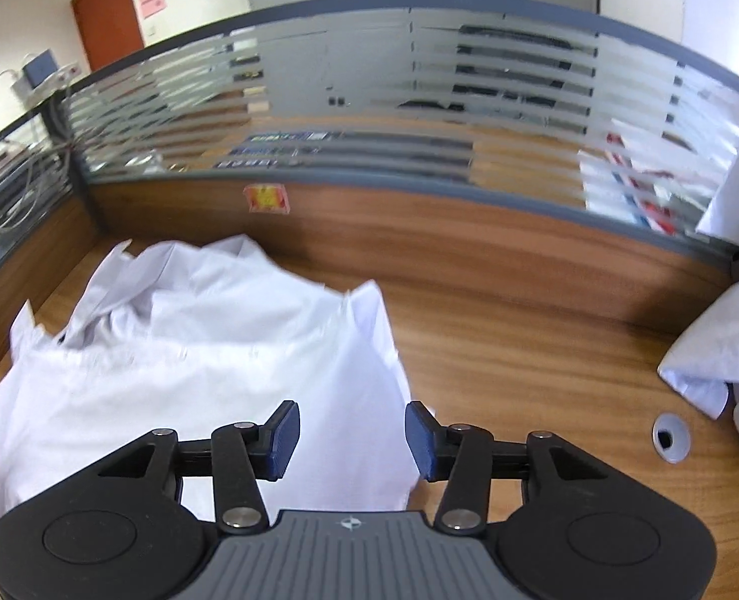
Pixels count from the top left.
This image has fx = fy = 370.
In this photo, of the point at 261,224 and the point at 128,453, the more distant one is the point at 261,224.
The distance from the camera to the point at 443,328 comes out to 43.1 centimetres.
Between the point at 75,129 and the point at 255,24, the more distant from the lens is the point at 75,129.
The point at 601,110 sits 27.0 centimetres from the camera.
The point at 486,93 appears at a camera distance of 30.8 centimetres.
The real-world distance between the point at 601,110 and the point at 261,224 is approximately 46.2 centimetres.
